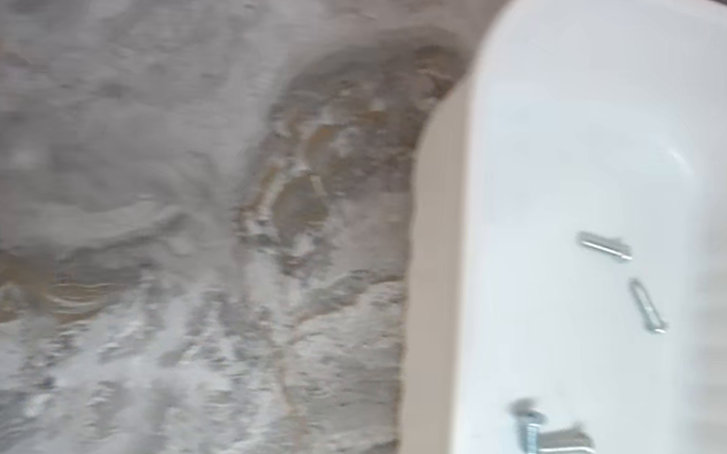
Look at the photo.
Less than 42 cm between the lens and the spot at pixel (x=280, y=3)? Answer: yes
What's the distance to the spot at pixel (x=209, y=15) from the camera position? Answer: approximately 22.0 cm
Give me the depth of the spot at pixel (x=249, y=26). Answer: approximately 22.4 cm
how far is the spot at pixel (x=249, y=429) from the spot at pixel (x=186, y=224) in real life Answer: approximately 6.6 cm
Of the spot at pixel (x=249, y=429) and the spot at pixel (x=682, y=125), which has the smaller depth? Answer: the spot at pixel (x=249, y=429)
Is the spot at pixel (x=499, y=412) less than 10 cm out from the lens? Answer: no
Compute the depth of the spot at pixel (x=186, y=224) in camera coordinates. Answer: approximately 20.9 cm
